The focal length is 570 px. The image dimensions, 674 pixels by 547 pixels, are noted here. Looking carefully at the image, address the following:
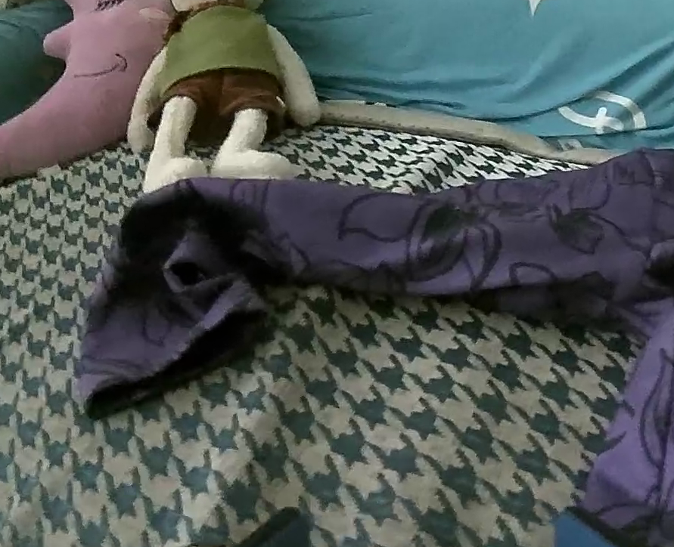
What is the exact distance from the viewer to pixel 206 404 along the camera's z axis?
25.2 cm

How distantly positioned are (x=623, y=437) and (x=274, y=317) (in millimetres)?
179

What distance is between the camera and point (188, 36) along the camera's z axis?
1.606ft

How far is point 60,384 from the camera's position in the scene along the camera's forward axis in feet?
0.878

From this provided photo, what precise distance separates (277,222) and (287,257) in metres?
0.021

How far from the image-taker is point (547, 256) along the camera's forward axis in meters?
0.253

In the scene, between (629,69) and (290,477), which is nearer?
(290,477)

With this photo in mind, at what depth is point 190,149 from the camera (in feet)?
1.585

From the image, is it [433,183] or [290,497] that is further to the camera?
[433,183]

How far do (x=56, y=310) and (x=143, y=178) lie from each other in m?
0.165

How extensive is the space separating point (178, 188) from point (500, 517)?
22.5cm

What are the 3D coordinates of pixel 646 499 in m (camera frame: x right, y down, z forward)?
(0.110, 0.079, 0.167)

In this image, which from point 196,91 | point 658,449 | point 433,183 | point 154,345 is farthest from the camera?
point 196,91

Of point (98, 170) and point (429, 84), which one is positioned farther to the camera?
point (429, 84)

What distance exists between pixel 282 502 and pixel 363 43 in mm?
459

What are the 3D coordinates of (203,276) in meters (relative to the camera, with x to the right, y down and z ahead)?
(-0.071, 0.000, 0.293)

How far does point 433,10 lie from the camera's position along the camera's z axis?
0.493 m

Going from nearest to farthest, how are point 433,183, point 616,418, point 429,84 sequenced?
point 616,418 < point 433,183 < point 429,84

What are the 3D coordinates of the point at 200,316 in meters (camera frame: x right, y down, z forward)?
(-0.072, 0.021, 0.291)

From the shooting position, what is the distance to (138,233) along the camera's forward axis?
29.6 centimetres

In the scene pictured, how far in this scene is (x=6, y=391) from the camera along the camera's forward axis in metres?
0.265

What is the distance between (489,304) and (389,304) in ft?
0.177

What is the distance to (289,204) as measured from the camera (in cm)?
27.9
